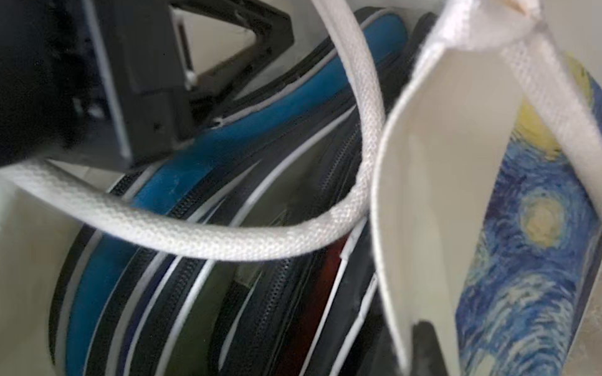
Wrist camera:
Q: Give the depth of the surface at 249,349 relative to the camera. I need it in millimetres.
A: Approx. 179 mm
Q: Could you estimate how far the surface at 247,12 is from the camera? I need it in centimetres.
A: Approx. 19.2 cm
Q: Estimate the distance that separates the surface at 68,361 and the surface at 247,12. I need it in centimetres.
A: Approx. 16.4 cm
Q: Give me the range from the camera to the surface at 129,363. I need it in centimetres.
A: Approx. 20.3 cm
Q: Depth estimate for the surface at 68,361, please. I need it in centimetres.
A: Approx. 22.9 cm
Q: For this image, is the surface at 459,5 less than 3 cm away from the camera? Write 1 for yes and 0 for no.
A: 0
